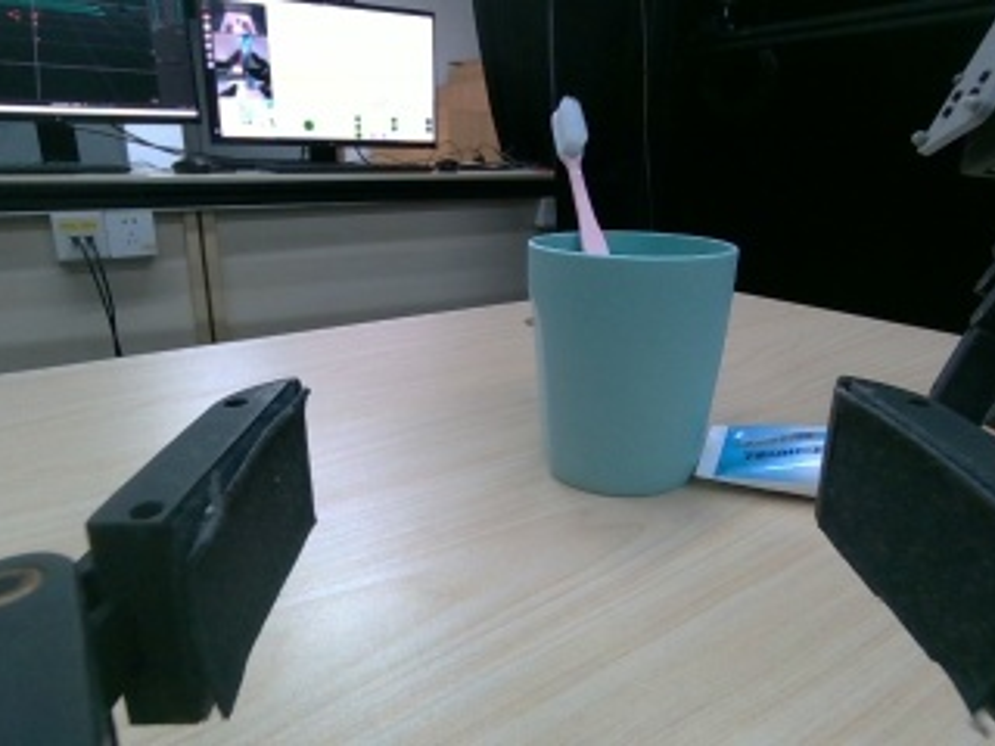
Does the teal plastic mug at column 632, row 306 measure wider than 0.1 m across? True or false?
false
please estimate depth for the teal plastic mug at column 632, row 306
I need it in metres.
The teal plastic mug at column 632, row 306 sits about 0.248 m away.
